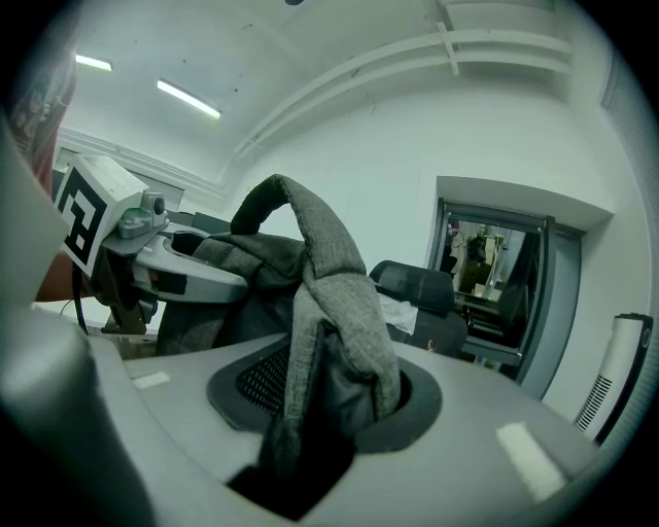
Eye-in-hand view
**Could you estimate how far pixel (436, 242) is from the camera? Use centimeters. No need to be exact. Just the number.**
98

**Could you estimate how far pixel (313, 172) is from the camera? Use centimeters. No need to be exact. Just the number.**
158

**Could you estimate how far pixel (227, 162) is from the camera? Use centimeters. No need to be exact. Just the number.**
313

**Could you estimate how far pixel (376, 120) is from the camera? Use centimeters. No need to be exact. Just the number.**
120

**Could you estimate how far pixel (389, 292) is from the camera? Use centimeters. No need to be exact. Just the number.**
69

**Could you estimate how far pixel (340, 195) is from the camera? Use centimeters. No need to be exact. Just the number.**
127

